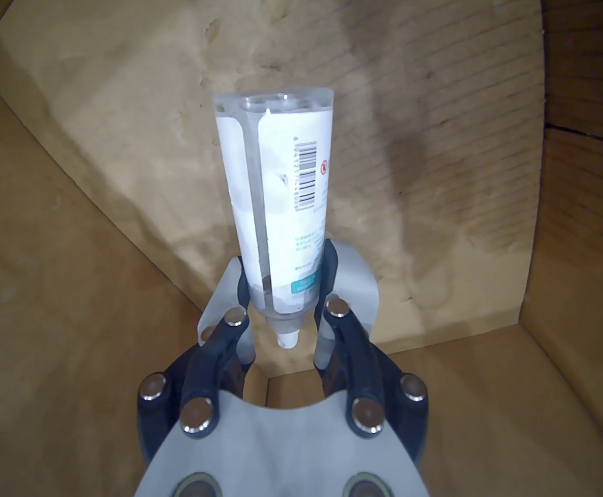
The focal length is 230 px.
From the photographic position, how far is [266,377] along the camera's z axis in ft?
0.714

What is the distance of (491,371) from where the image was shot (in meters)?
0.156

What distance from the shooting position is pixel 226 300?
0.095m

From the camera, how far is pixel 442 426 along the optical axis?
0.144 meters

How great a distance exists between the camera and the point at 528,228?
124 millimetres

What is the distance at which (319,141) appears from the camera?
0.070 m

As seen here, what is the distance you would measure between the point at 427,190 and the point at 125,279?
0.169 metres

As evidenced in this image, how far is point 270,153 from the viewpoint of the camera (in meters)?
0.066

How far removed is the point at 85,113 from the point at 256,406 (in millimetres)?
138

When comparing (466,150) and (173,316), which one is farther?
(173,316)

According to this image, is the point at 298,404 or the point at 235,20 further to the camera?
the point at 298,404

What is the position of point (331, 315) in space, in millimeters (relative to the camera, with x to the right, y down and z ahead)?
(11, 25, 84)

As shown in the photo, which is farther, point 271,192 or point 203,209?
point 203,209

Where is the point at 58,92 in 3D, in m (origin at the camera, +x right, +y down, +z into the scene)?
(-0.108, -0.070, 0.088)

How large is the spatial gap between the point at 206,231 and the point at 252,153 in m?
0.076

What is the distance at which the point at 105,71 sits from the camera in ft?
0.278

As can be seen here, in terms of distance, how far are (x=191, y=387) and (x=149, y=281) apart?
0.101m

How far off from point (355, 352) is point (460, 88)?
0.360 feet

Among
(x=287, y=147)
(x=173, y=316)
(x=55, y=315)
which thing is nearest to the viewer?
(x=287, y=147)

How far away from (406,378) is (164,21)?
15.2 cm

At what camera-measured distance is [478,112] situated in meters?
0.092

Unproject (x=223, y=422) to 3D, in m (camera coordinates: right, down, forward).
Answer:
(-0.019, 0.044, 0.056)

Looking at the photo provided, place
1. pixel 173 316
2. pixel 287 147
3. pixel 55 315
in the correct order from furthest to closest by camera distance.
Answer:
pixel 173 316
pixel 55 315
pixel 287 147
